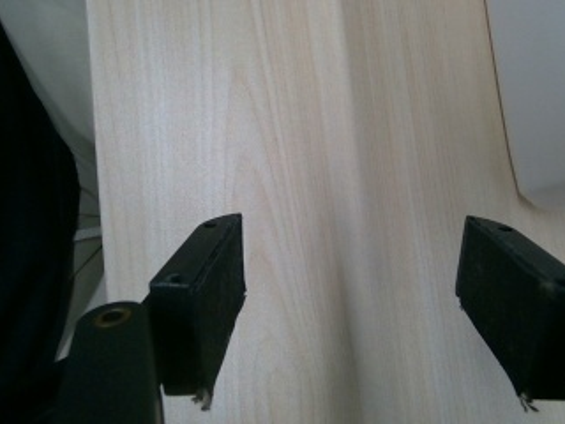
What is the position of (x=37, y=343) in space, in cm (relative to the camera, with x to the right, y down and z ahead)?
(-14.9, 8.0, 24.6)

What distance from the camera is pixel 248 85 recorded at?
0.590 feet

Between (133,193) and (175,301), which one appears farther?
(133,193)

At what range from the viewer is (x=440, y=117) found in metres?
0.171

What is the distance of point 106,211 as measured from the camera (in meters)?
0.180

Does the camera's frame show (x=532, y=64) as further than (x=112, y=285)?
No

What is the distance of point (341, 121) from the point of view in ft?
0.574

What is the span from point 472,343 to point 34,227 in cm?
25.3

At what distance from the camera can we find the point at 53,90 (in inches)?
11.05

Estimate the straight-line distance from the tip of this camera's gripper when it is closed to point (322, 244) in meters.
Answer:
0.060

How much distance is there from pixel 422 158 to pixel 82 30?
0.255m

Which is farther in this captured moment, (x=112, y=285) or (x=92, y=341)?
(x=112, y=285)

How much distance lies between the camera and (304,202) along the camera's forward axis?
17.3cm

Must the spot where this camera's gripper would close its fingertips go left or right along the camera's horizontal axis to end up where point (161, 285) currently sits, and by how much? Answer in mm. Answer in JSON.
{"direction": "left", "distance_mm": 40}

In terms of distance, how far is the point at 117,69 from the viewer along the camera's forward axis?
0.186 meters

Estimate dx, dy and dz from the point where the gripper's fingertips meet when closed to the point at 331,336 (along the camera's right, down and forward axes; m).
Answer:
(0.003, 0.048, 0.055)

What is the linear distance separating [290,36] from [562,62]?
11.3cm

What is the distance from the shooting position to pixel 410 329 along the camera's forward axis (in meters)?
0.164

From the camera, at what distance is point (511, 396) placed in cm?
15.7

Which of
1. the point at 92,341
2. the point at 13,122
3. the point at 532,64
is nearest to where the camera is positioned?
the point at 92,341

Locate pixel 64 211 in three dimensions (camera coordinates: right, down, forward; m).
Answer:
(-0.144, -0.001, 0.266)

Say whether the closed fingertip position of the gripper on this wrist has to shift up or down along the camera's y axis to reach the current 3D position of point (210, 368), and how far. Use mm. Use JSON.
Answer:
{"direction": "down", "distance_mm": 26}

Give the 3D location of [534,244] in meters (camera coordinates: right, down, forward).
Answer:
(0.056, 0.007, 0.081)

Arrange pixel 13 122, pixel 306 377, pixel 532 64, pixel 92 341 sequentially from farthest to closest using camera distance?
pixel 13 122 > pixel 306 377 > pixel 532 64 > pixel 92 341

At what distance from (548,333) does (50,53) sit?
0.326 m

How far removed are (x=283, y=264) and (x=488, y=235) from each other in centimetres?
9.9

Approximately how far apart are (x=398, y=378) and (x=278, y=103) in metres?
0.134
